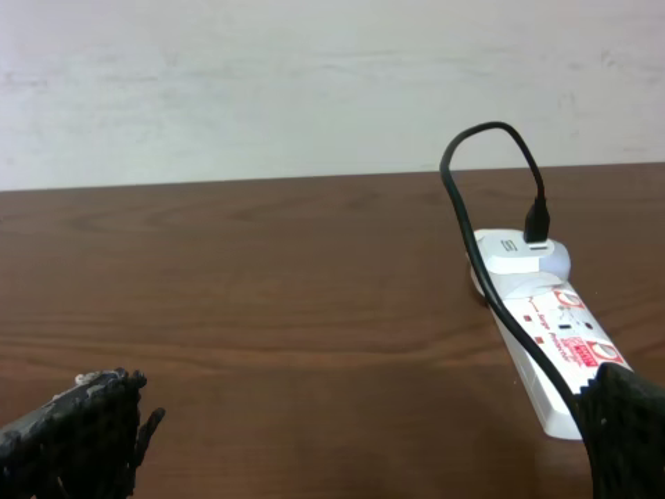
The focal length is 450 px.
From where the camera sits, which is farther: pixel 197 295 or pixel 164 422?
pixel 197 295

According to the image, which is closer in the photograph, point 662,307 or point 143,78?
point 662,307

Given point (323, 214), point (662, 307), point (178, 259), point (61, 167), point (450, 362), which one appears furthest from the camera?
point (61, 167)

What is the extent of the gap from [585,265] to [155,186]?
540mm

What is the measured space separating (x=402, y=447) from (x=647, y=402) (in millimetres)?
212

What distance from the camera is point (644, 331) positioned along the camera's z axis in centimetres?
33.0

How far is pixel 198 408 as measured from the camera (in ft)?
0.995

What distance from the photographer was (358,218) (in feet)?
1.685

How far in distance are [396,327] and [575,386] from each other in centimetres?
13.4

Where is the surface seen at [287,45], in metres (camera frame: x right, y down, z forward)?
(-0.053, -0.242, 0.533)

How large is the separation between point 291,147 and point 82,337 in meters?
0.340

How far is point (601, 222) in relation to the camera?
0.465 meters

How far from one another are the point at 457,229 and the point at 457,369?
19.9 centimetres

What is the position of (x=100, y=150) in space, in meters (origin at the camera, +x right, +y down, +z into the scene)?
(-0.310, -0.133, 0.613)

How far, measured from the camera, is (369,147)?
0.595 metres

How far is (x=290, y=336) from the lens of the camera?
357 mm

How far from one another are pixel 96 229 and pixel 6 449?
524 mm

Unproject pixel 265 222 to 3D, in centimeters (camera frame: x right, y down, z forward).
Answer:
(-7.6, -3.1, 52.0)

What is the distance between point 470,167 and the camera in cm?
60.2

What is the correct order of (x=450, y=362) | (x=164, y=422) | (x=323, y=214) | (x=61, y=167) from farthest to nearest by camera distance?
1. (x=61, y=167)
2. (x=323, y=214)
3. (x=450, y=362)
4. (x=164, y=422)

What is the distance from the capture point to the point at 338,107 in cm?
56.8

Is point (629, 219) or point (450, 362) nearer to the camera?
point (450, 362)

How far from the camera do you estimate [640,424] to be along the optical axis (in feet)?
0.254
